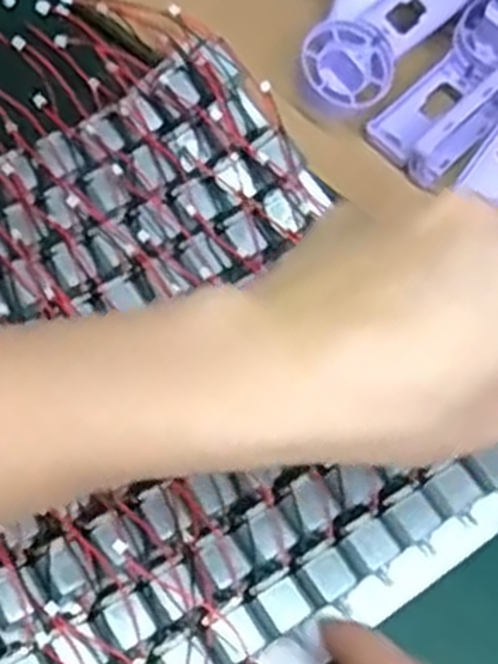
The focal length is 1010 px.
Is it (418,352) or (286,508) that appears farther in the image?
(286,508)

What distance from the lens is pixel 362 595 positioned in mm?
370

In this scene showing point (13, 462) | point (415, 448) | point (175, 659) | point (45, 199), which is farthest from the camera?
point (45, 199)

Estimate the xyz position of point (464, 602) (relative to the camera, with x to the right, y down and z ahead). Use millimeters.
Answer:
(80, 101, 379)

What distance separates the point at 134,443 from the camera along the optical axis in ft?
0.883

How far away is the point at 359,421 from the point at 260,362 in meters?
0.031

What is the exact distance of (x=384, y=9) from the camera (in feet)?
1.481

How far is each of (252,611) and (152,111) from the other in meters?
0.216

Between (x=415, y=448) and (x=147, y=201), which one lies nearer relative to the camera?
(x=415, y=448)

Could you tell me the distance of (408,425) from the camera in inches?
11.02

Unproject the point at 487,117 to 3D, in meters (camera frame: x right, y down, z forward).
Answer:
(0.100, -0.090, 0.442)

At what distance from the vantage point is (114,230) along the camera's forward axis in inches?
16.27

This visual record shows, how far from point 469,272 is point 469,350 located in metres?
0.023

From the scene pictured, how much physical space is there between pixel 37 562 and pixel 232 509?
0.073m

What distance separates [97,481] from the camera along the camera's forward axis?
0.276 m

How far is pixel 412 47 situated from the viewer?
44.9 cm

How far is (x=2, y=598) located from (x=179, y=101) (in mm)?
219

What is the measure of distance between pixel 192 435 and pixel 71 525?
10.7 centimetres

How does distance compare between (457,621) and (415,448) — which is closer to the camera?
(415,448)

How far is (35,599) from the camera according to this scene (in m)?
0.344

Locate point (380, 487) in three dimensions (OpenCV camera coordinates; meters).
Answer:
(0.049, 0.058, 0.377)

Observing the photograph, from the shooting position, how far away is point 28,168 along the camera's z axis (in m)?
0.423

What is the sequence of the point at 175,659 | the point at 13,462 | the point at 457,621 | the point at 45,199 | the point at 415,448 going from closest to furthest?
the point at 13,462 → the point at 415,448 → the point at 175,659 → the point at 457,621 → the point at 45,199
